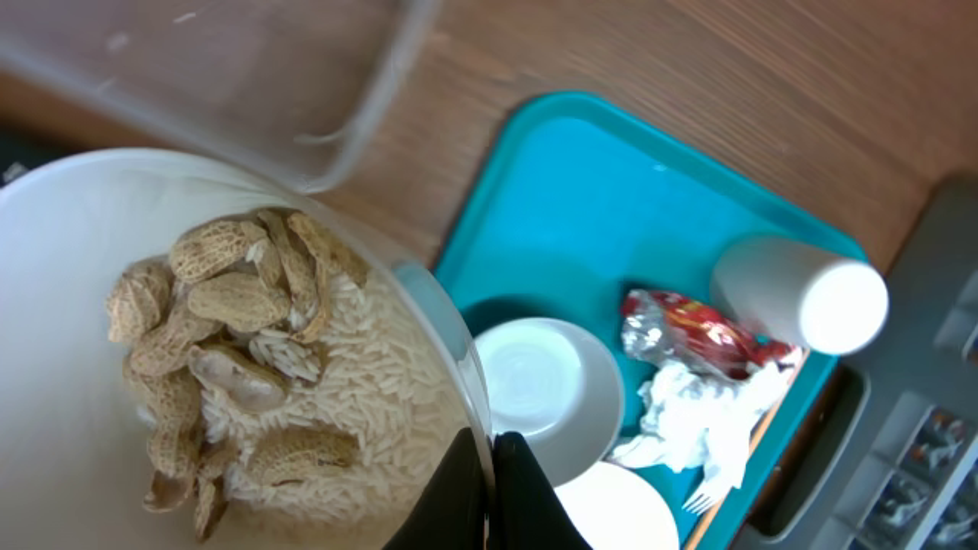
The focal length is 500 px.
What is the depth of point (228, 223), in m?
0.112
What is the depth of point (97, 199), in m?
0.102
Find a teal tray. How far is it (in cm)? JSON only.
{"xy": [605, 213], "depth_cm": 34.4}
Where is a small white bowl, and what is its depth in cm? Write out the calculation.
Position in the image: (547, 364)
Endpoints: (539, 318), (572, 478)
Size in pixels = sqrt((572 - 539)**2 + (478 - 318)**2) = 163 px
Physical size ~ 10.9 cm
Depth = focal length * physical size / size in pixels = 500 * 10.9 / 163 = 33.4 cm
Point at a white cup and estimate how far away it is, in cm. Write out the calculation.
Position in the image: (803, 295)
Endpoints: (784, 341), (813, 248)
Size in pixels = sqrt((813 - 784)**2 + (341 - 248)**2) = 97 px
Physical size ~ 6.0 cm
Depth = focal length * physical size / size in pixels = 500 * 6.0 / 97 = 30.9 cm
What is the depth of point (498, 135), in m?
0.328
